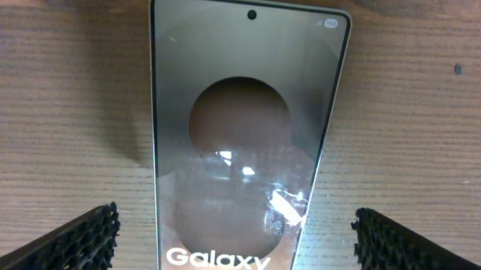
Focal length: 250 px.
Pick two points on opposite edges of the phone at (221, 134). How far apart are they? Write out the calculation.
True size ≈ 8.2 cm
Edges: (153, 134), (325, 134)
Apparent size = 325 - 153 = 172 px
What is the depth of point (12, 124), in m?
0.112
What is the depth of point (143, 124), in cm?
11.5
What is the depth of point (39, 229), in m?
0.133
